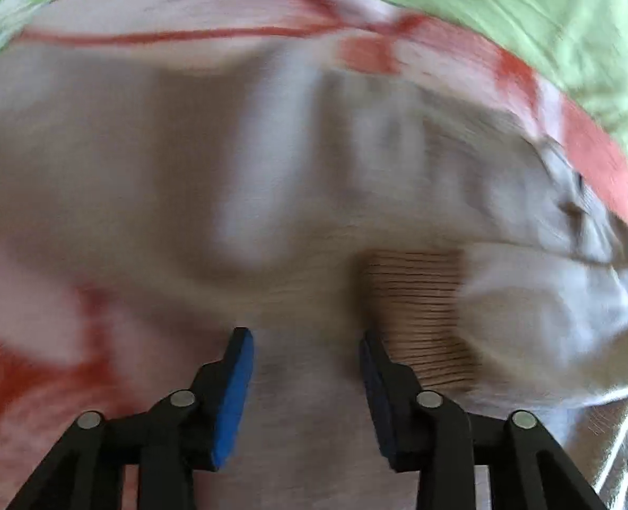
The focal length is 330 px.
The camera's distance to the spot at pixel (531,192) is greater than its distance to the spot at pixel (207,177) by 4.6 cm.
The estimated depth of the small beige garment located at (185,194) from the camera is 16.3 cm.
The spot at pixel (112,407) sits 11.5 cm from the camera.
